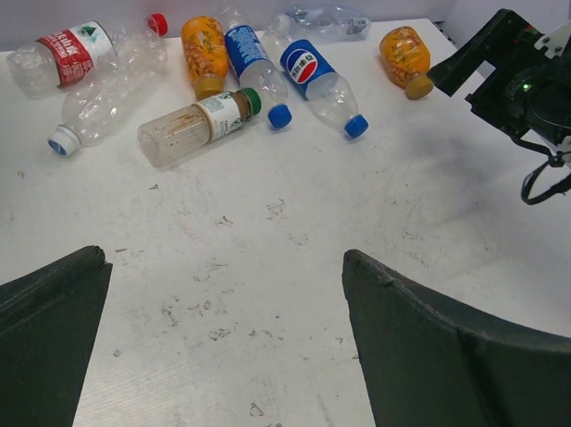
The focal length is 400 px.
Q: What's the depth of the orange bottle at (403, 48) in this frame?
A: 655 mm
Q: How far away does the white sticker at (217, 105) sit from the point where this was shot?
A: 508 mm
Q: How long is the orange bottle at (403, 48), measured along its longest visible side?
A: 123 mm
